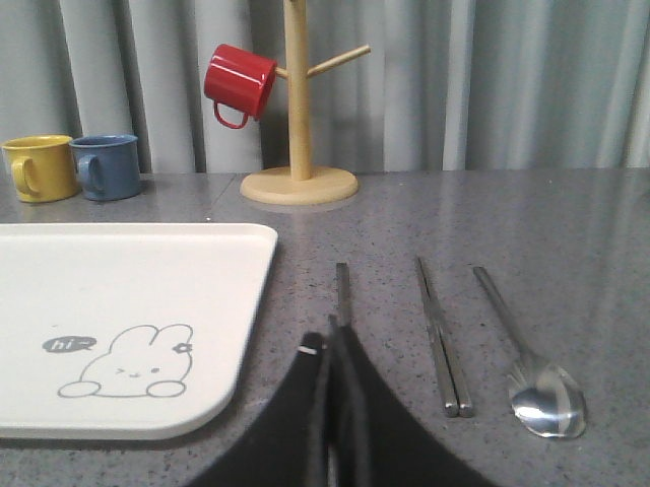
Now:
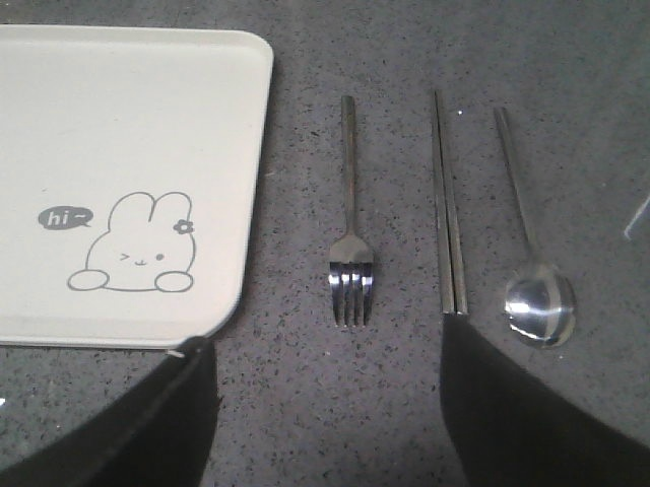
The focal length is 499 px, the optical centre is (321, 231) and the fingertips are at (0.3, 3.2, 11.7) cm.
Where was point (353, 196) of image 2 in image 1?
[349, 323]
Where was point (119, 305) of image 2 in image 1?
[106, 409]
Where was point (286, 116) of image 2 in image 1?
[287, 275]
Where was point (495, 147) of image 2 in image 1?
[478, 291]
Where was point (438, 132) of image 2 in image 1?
[424, 282]
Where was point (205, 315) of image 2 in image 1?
[194, 414]
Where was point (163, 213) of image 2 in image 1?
[164, 339]
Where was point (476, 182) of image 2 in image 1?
[465, 314]
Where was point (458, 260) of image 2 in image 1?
[456, 365]
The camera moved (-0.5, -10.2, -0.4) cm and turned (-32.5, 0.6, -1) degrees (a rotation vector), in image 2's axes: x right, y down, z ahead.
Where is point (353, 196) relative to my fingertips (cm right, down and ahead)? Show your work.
Same point in image 1: (349, 323)
Lens distortion: small
Corrected for the turn = (349, 323) rotated by (32.5, -0.6, 1) degrees = (346, 29)
Shift in y = 29 - 196 = -167 px
Pixels from centre = 29 - 231 = -202 px
Depth = (focal length × move down - pixels from centre × move ahead) / shift = (499 × (-10.2) - (-202) × (-0.4)) / (-167) = (-5089.8 - 80.8) / (-167) = -5170.6 / (-167) = 31.0 cm
Right of the camera = (x - centre x) × depth / focal length = (353 - 321) × 31.0 / 499 = 2.0 cm
Down from the camera = (y - centre y) × depth / focal length = (196 - 231) × 31.0 / 499 = -2.2 cm
From the fingertips = (right, down, depth) - fingertips = (2.0, -2.2, 31.0) - (0.3, 3.2, 11.7) = (1.7, -5.4, 19.3) cm
Would the fingertips close on that exact spot? no
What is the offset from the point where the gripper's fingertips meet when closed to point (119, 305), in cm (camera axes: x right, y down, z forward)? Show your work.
Same point in image 1: (106, 409)
Lens distortion: small
Corrected for the turn = (106, 409) rotated by (32.5, -0.6, 1) degrees = (106, 113)
Shift in y = 113 - 305 = -192 px
Pixels from centre = 113 - 231 = -118 px
Depth = (focal length × move down - pixels from centre × move ahead) / shift = (499 × (-10.2) - (-118) × (-0.4)) / (-192) = (-5089.8 - 47.2) / (-192) = -5137 / (-192) = 26.8 cm
Right of the camera = (x - centre x) × depth / focal length = (119 - 321) × 26.8 / 499 = -10.8 cm
Down from the camera = (y - centre y) × depth / focal length = (305 - 231) × 26.8 / 499 = 4.0 cm
From the fingertips = (right, down, depth) - fingertips = (-10.8, 4.0, 26.8) - (0.3, 3.2, 11.7) = (-11.1, 0.8, 15.1) cm
Would the fingertips close on that exact spot? no
